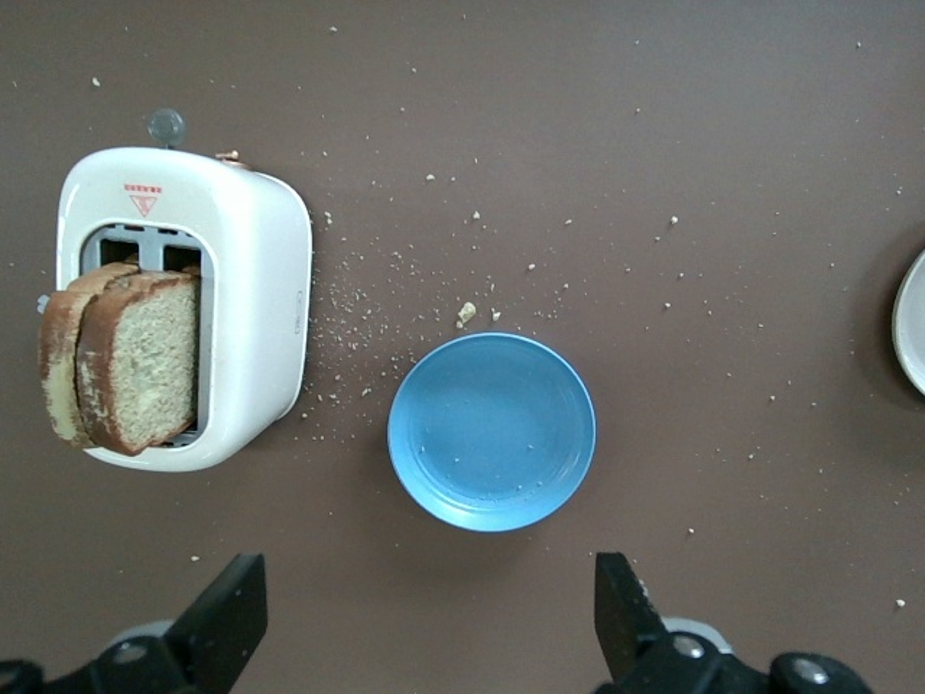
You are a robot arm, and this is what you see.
**Tapping the white toaster on its left edge sends it which way, toward the centre or away from the centre of the image?**
Toward the centre.

**Shifting the gripper to the camera's left: is that moving closer to the white toaster?**
Yes.

